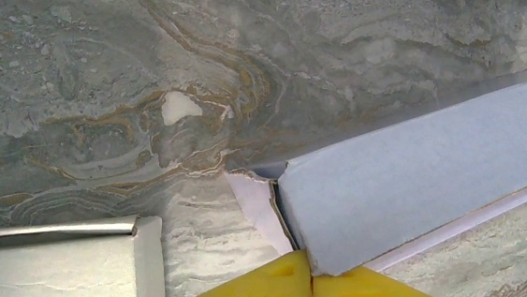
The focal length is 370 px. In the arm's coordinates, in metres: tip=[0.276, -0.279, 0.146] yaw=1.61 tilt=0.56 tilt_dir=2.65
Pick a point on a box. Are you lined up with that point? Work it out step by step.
Box: pixel (81, 285)
Where the gripper would land: (242, 203)
Error right in the picture ≈ -0.076 m
Error up in the picture ≈ -0.031 m
Picture right, in the arm's axes = (cos(yaw), sin(yaw)) = (cos(1.61), sin(1.61)) = (-0.039, 0.999)
Picture up, in the arm's axes = (-sin(yaw), cos(yaw)) = (-0.999, -0.039)
Move = error right × picture right + error up × picture up = -0.076 × (-0.039, 0.999) + (-0.031) × (-0.999, -0.039) = (0.034, -0.075) m
New position = tip + move = (0.276, -0.279) + (0.034, -0.075) = (0.310, -0.354) m
Distance to move = √(0.034² + (-0.075)²) = 0.082 m
Lined up (within 0.02 m)? 0.082 ≥ 0.02, so no
